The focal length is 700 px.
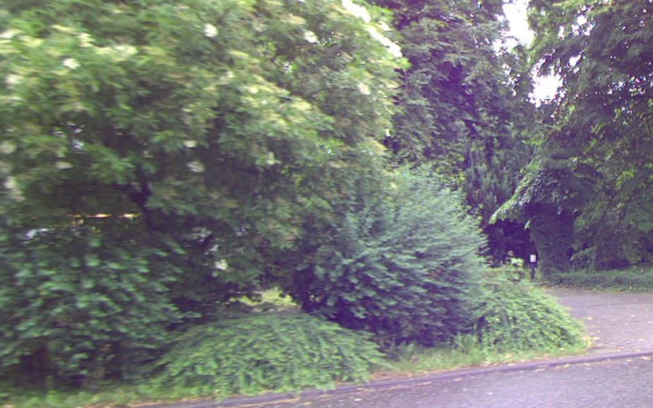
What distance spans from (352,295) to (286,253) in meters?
2.22

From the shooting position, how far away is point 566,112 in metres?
20.2

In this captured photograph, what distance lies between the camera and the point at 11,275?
6300 mm

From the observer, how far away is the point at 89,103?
19.8ft

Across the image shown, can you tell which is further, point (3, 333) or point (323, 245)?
point (323, 245)

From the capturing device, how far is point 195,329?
724 centimetres

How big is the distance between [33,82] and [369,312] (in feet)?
12.7

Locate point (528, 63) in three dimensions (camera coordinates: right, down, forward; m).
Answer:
(5.68, -3.81, 19.19)

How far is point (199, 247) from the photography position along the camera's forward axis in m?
8.51

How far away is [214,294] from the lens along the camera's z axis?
8640 mm

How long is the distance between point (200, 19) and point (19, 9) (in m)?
1.39

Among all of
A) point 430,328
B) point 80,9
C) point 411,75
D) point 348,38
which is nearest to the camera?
point 80,9

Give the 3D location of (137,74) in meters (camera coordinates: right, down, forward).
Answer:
(-1.48, -1.00, 6.11)

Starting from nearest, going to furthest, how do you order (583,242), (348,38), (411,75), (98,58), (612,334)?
(98,58), (348,38), (612,334), (411,75), (583,242)

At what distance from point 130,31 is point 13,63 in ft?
5.07

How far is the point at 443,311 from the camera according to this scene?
8368mm

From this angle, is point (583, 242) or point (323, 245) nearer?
point (323, 245)

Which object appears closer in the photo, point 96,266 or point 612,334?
point 96,266

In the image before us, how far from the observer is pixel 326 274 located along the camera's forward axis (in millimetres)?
7513

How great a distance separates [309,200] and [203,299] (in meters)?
1.99

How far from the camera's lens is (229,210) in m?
7.10

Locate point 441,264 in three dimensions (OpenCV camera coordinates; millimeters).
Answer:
(1324, 673, 7966)

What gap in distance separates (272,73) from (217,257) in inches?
72.3
